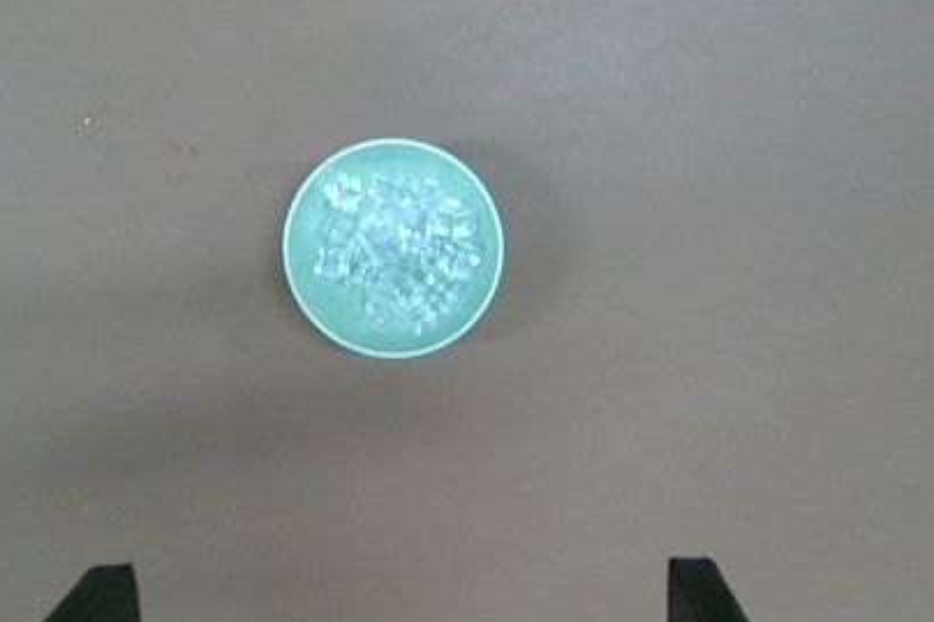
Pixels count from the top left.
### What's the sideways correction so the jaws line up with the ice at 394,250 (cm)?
2.9 cm to the left.

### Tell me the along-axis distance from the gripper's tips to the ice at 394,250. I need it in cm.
~41.1 cm.

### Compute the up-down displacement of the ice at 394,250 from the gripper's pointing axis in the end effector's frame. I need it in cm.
1.2 cm up.

